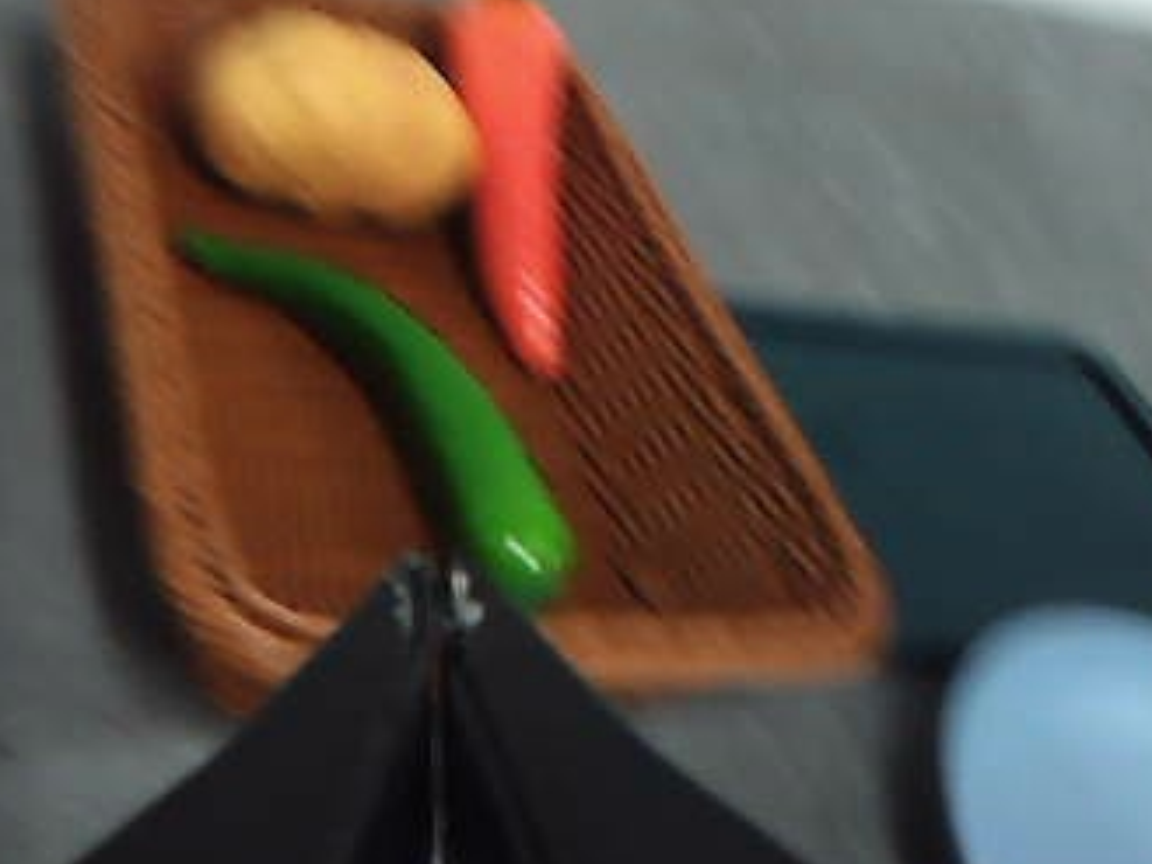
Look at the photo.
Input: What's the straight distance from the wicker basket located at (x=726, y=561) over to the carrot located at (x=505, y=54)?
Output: About 193mm.
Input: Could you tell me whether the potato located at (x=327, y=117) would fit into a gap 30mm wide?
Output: No.
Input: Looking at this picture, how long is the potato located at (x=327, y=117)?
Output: About 95mm.
